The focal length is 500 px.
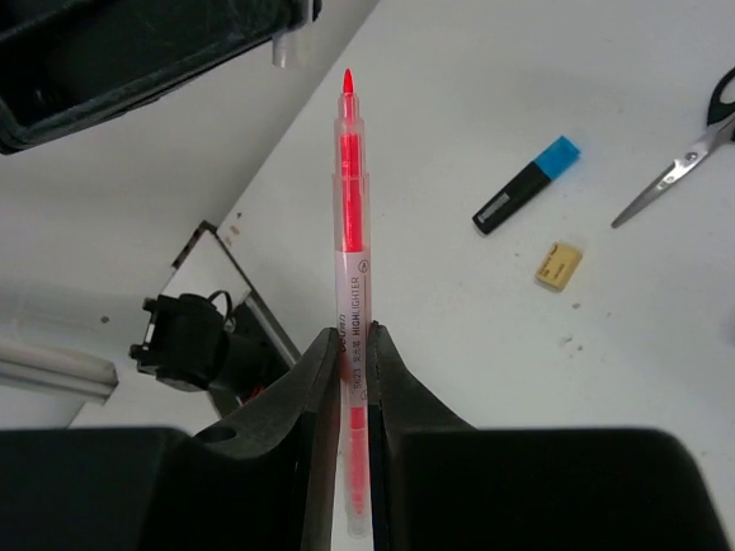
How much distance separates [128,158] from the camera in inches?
27.75

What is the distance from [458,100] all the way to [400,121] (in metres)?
0.079

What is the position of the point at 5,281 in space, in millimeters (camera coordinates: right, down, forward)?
(-316, 5, 438)

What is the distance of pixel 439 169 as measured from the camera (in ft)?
1.707

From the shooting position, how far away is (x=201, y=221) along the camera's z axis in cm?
80.6

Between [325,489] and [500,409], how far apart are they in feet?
1.104

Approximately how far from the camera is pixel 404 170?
55.4cm

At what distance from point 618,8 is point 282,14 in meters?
0.458

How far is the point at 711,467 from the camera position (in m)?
0.288

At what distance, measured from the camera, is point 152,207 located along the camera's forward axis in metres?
0.757

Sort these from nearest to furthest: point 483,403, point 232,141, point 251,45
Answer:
point 251,45
point 483,403
point 232,141

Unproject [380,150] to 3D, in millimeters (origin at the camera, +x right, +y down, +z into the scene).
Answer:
(15, -149, 596)

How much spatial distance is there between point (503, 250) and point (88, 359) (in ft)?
2.111

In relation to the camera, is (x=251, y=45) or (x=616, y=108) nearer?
(x=251, y=45)

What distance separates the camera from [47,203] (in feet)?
2.239

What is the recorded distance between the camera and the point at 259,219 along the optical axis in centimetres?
71.2

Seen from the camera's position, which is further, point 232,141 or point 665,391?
point 232,141

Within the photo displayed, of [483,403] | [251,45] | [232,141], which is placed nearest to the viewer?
[251,45]

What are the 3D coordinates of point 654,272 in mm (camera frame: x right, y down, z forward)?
(202, -2, 349)

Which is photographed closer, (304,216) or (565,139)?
(565,139)

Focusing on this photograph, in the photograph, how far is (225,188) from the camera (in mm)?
796

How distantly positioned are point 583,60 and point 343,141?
0.415m

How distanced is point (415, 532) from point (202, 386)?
51.2cm
